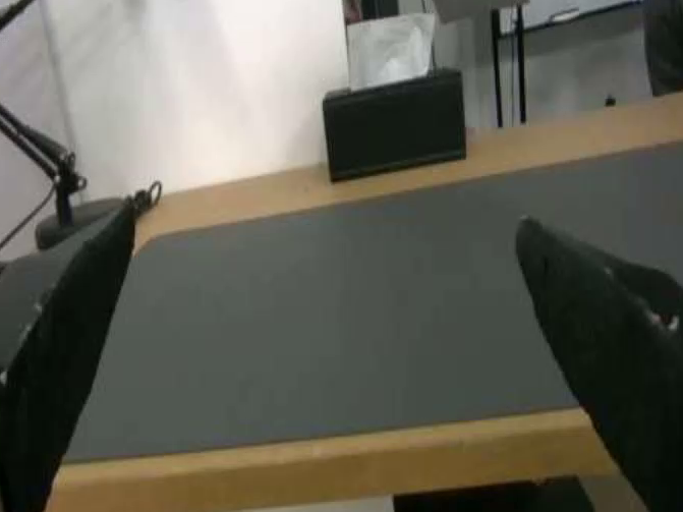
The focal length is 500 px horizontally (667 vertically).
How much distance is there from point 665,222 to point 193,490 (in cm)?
39.3

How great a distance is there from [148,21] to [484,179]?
59.0 cm

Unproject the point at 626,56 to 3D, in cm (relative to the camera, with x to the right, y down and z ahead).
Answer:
(146.8, -78.0, 270.9)

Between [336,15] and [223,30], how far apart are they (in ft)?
0.63

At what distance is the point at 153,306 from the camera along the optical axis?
1.459ft

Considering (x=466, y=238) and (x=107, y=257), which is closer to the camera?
(x=107, y=257)

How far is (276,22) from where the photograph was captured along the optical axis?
2.680 ft

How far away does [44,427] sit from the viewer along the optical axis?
3.25 inches

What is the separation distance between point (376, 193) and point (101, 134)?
1.753ft

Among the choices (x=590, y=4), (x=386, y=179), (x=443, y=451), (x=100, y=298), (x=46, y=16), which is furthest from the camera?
(x=590, y=4)

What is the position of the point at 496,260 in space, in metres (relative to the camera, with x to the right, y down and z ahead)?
(0.123, 0.002, 0.415)

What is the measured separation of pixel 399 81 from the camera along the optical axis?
2.324ft

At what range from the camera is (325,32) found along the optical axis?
0.82m

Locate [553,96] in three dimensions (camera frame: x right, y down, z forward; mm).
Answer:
(1118, -641, 2751)

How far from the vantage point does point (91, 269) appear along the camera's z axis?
100mm

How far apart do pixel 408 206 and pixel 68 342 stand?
497mm

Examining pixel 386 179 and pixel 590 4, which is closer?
pixel 386 179

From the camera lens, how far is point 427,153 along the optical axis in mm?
708

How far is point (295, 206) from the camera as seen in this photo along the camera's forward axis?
65.0 centimetres

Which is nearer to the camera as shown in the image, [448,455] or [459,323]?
[448,455]

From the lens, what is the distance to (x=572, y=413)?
0.857 ft

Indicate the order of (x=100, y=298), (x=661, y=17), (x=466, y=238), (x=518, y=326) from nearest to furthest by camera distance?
(x=100, y=298) < (x=518, y=326) < (x=466, y=238) < (x=661, y=17)

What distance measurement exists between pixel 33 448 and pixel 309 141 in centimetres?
79.8
